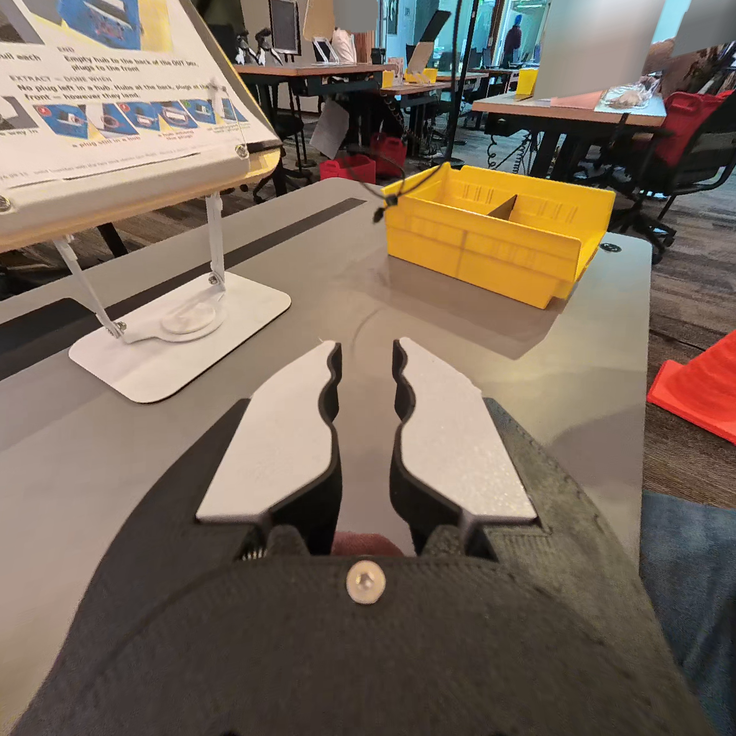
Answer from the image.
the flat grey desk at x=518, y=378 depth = 0.335 metres
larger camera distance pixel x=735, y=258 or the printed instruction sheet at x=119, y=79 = Pixel x=735, y=258
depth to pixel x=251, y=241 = 0.570 metres
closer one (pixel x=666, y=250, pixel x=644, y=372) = Pixel x=644, y=372
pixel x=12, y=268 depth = 1.478 metres
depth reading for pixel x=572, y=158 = 2.100 metres
